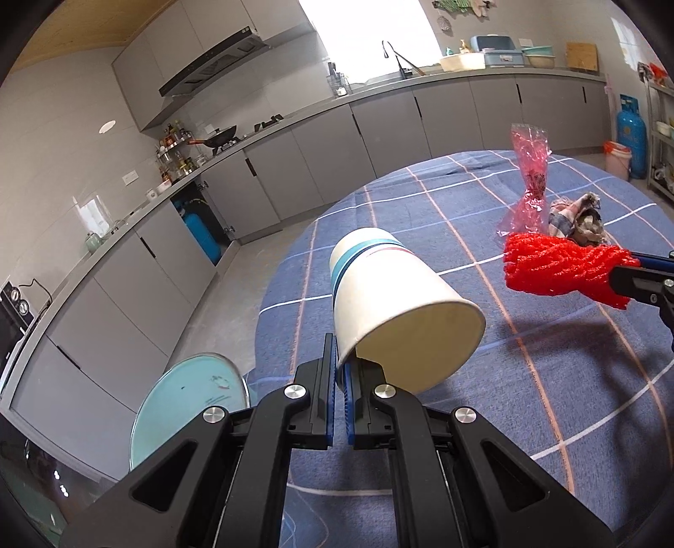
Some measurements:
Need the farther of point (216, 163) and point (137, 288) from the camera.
Point (216, 163) lies farther out.
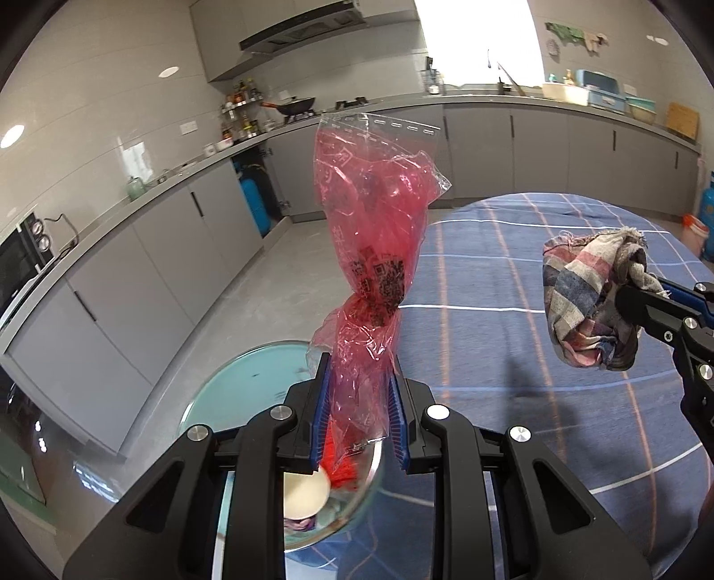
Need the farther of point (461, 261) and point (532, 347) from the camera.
Point (461, 261) lies farther out.
